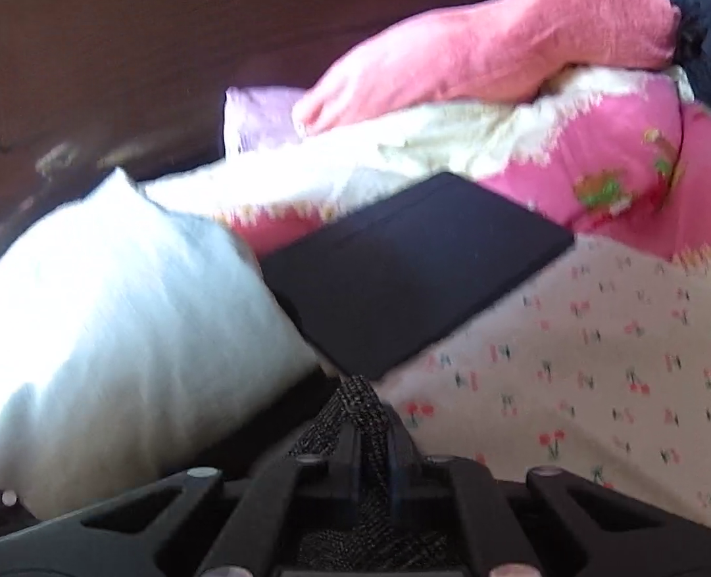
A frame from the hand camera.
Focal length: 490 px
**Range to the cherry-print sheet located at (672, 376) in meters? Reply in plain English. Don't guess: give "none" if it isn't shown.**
Measured from the camera, the cherry-print sheet located at (672, 376) is 0.243 m away.

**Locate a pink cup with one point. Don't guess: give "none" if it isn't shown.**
none

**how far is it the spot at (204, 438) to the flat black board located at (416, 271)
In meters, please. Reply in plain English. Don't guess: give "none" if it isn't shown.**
The actual distance between the spot at (204, 438) and the flat black board located at (416, 271) is close to 0.204 m.

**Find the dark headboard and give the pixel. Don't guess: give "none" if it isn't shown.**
(179, 10)

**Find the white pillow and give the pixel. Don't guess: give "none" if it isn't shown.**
(113, 338)

